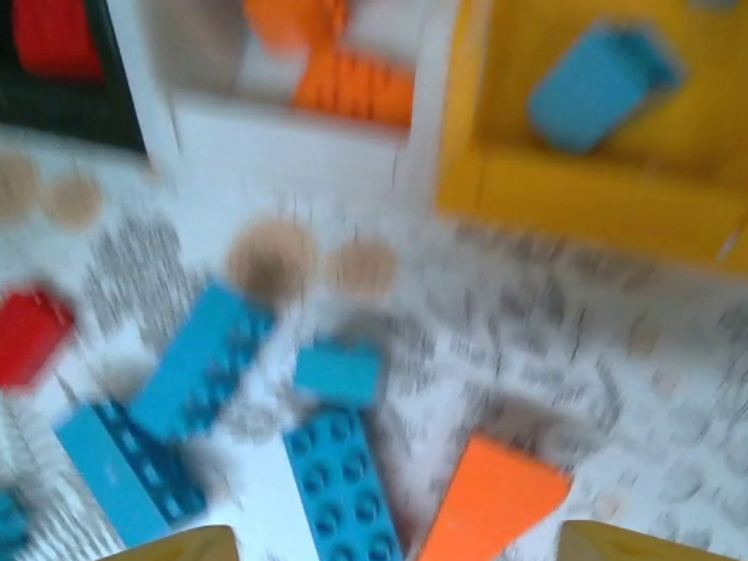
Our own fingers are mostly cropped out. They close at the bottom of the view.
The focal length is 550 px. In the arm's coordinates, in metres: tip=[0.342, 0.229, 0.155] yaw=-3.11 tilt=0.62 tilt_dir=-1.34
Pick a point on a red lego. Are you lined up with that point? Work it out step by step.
Red lego: pixel (16, 342)
Going straight down, the gripper lands at: (442, 481)
Offset right in the image ~ -0.185 m
Offset up in the image ~ 0.063 m
Image right, in the arm's axes = (cos(yaw), sin(yaw)) = (cos(-3.11), sin(-3.11)) = (-1.000, -0.032)
Image up, in the arm's axes = (-sin(yaw), cos(yaw)) = (0.032, -1.000)
Move = offset right * image right + offset up * image up = -0.185 * (-1.000, -0.032) + 0.063 * (0.032, -1.000) = (0.187, -0.057) m
Target = tip + move = (0.342, 0.229) + (0.187, -0.057) = (0.529, 0.172) m
Distance to move = sqrt(0.187**2 + (-0.057)**2) = 0.195 m
Lined up (within 0.02 m)? 0.195 >= 0.02, so no
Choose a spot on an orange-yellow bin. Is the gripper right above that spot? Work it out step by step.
Orange-yellow bin: pixel (678, 184)
Going straight down, the gripper lands at: (442, 481)
Offset right in the image ~ 0.086 m
Offset up in the image ~ 0.101 m
Image right, in the arm's axes = (cos(yaw), sin(yaw)) = (cos(-3.11), sin(-3.11)) = (-1.000, -0.032)
Image up, in the arm's axes = (-sin(yaw), cos(yaw)) = (0.032, -1.000)
Move = offset right * image right + offset up * image up = 0.086 * (-1.000, -0.032) + 0.101 * (0.032, -1.000) = (-0.083, -0.104) m
Target = tip + move = (0.342, 0.229) + (-0.083, -0.104) = (0.259, 0.125) m
Distance to move = sqrt((-0.083)**2 + (-0.104)**2) = 0.133 m
Lined up (within 0.02 m)? 0.133 >= 0.02, so no
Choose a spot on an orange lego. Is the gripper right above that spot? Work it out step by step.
Orange lego: pixel (503, 491)
Going straight down, the gripper lands at: (442, 481)
Offset right in the image ~ 0.023 m
Offset up in the image ~ -0.001 m
Image right, in the arm's axes = (cos(yaw), sin(yaw)) = (cos(-3.11), sin(-3.11)) = (-1.000, -0.032)
Image up, in the arm's axes = (-sin(yaw), cos(yaw)) = (0.032, -1.000)
Move = offset right * image right + offset up * image up = 0.023 * (-1.000, -0.032) + (-0.001) * (0.032, -1.000) = (-0.023, 0.000) m
Target = tip + move = (0.342, 0.229) + (-0.023, 0.000) = (0.319, 0.229) m
Distance to move = sqrt((-0.023)**2 + 0.000**2) = 0.023 m
Lined up (within 0.02 m)? 0.023 >= 0.02, so no
